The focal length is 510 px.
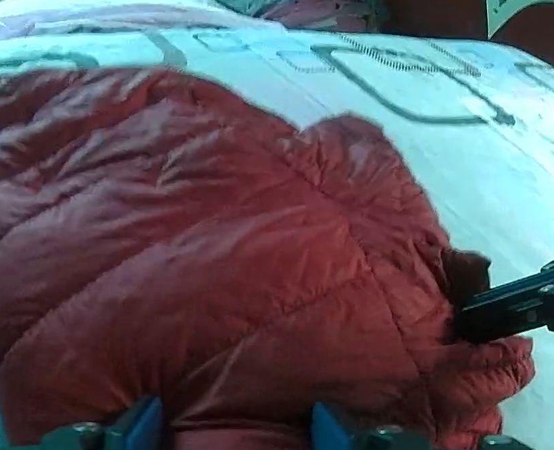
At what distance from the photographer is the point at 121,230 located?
6.30 inches

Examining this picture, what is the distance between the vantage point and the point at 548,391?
0.23 m

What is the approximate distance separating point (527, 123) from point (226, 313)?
2.048 feet

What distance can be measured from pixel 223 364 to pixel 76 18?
707 mm

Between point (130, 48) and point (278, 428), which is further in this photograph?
point (130, 48)

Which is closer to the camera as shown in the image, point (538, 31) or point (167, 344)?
point (167, 344)

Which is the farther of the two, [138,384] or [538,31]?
[538,31]

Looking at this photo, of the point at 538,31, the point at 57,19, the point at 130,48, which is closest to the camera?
the point at 130,48

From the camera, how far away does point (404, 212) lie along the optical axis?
8.45 inches

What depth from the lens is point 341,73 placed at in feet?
1.94

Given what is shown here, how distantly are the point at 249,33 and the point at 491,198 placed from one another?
430 mm

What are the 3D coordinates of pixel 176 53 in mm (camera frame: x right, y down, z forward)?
(-110, -197, 540)

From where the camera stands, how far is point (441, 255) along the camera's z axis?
200 millimetres

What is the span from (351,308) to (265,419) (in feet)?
0.15

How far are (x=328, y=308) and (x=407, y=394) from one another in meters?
0.04

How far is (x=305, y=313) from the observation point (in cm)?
15.4

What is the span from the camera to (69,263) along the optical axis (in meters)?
0.15

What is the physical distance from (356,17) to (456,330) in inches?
62.22

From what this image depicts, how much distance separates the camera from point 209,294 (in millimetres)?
150

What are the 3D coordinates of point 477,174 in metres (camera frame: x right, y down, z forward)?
(0.181, -0.049, 0.429)

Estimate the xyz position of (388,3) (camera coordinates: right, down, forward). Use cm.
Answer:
(41.7, -83.4, 172.1)

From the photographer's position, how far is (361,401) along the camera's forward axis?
0.15 meters

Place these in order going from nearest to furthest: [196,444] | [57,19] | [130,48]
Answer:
1. [196,444]
2. [130,48]
3. [57,19]
